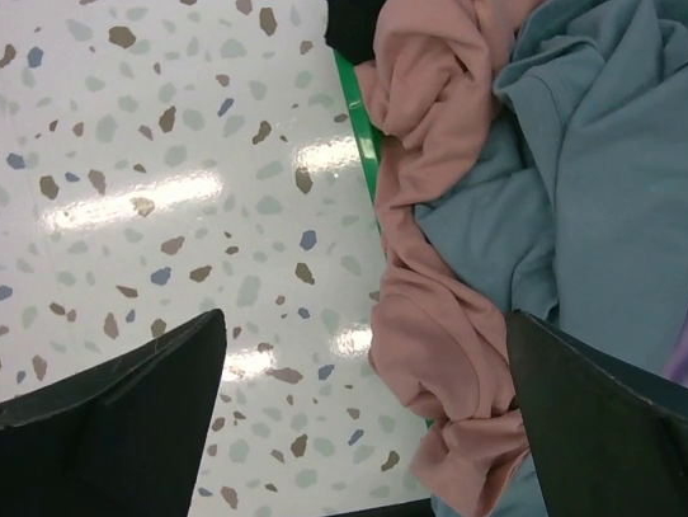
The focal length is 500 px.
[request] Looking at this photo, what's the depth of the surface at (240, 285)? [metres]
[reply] ~0.394m
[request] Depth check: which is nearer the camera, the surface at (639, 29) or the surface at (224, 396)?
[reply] the surface at (639, 29)
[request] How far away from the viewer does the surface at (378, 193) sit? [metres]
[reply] ~0.298m
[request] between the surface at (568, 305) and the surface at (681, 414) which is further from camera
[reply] the surface at (568, 305)
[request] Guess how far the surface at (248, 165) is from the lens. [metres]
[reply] ~0.384m
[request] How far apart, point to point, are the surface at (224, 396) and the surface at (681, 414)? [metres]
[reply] ~0.377m
